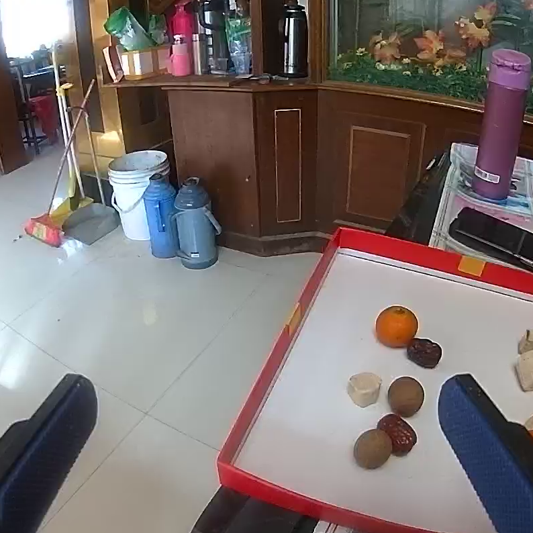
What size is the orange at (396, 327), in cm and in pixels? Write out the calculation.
Real size ≈ 3.0 cm
Opposite edges: (396, 305), (396, 347)
Size in the image = 347 - 305 = 42 px
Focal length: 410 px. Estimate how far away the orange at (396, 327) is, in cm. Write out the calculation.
Depth = focal length * real size / size in the image = 410 * 3.0 / 42 = 29.3 cm
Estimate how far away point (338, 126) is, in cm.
147.2
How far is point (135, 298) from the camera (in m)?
1.574
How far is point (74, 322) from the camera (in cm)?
145.8
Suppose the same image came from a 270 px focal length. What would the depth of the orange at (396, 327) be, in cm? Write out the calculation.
Depth = focal length * real size / size in the image = 270 * 3.0 / 42 = 19.3 cm
